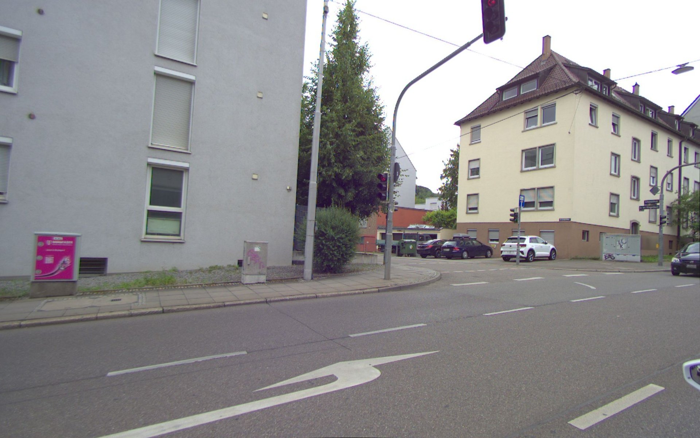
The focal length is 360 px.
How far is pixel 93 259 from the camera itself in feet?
34.4

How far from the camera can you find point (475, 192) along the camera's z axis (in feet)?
100

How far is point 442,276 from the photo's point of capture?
11.8 metres

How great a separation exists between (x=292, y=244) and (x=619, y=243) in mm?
20839

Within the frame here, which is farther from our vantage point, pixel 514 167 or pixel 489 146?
pixel 489 146

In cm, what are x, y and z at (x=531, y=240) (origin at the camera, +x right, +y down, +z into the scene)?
(1104, 111, 2213)

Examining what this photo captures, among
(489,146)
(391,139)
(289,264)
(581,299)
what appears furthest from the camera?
(489,146)

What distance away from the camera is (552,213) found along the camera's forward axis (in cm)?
2469

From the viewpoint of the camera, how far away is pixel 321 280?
33.3 feet

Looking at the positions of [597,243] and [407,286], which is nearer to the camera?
[407,286]

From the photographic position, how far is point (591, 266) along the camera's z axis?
1700 centimetres

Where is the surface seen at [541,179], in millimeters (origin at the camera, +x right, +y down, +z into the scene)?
(13439, -2870, 25509)

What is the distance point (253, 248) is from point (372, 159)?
22.4ft

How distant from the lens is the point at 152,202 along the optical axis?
11124 mm

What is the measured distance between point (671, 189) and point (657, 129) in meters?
5.66

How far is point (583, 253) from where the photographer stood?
24.2 m

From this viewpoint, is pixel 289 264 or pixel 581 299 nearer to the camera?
pixel 581 299

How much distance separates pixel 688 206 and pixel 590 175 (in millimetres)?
12778

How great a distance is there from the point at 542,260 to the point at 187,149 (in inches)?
740

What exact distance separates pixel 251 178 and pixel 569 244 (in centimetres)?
2135

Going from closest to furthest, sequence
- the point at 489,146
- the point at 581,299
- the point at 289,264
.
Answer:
the point at 581,299, the point at 289,264, the point at 489,146

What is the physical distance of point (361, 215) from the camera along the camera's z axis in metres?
15.8

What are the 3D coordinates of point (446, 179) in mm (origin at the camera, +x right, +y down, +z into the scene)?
(14581, -6267, 55727)
